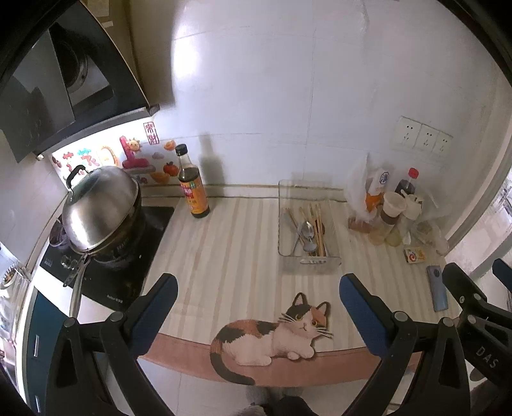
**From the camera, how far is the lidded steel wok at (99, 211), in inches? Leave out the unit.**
13.9

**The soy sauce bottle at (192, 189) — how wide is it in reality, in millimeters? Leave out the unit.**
61

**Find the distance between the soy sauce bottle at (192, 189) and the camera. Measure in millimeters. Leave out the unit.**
508

